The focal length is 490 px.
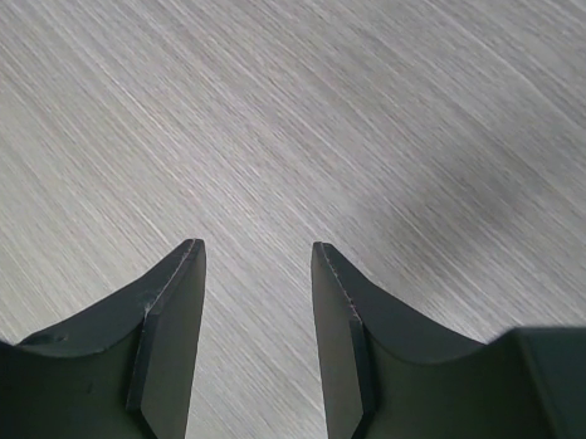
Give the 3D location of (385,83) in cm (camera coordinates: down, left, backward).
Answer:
(-7.9, -5.3, -28.5)

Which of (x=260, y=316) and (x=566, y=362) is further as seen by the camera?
(x=260, y=316)

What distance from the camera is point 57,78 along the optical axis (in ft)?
1.136

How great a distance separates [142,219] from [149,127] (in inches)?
2.46

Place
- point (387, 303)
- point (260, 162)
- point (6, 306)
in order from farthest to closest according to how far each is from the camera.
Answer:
point (6, 306) → point (260, 162) → point (387, 303)

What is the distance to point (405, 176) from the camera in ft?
0.932

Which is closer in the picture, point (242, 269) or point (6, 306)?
point (242, 269)

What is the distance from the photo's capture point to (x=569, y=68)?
0.261 meters

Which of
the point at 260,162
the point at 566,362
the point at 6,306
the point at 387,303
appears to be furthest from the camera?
the point at 6,306

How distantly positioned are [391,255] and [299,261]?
5.4 cm

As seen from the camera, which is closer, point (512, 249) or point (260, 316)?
point (512, 249)

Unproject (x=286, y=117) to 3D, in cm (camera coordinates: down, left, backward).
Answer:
(-6.3, 0.5, -30.1)

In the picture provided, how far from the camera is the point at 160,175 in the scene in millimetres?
326

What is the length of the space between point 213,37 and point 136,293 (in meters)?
0.253

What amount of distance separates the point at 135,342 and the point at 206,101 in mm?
259

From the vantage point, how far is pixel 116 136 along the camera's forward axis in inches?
13.14

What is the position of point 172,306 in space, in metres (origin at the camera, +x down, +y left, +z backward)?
(0.017, 0.024, -0.098)

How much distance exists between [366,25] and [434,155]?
8.6 centimetres

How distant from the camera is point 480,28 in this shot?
0.889 ft

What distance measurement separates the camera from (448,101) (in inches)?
10.89

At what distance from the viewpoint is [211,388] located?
0.320 metres

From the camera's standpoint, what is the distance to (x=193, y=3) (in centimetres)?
31.6

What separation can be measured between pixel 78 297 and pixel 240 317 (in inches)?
4.90
